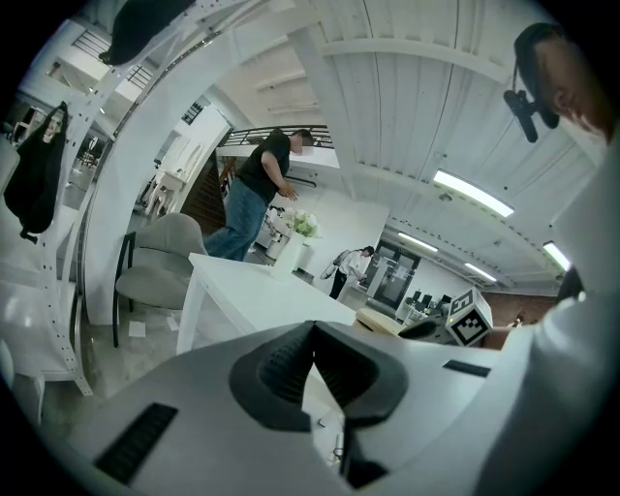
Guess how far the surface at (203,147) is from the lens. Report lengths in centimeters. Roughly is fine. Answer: around 203 centimeters
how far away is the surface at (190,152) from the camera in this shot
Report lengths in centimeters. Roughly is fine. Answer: around 219 centimeters
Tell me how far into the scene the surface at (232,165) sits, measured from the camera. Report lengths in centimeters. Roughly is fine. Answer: around 409 centimeters
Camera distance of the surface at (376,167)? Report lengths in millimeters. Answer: around 2347 millimeters
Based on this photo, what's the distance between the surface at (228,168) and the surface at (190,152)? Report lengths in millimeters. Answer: around 2021 millimeters
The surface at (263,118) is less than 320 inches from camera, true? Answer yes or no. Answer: yes
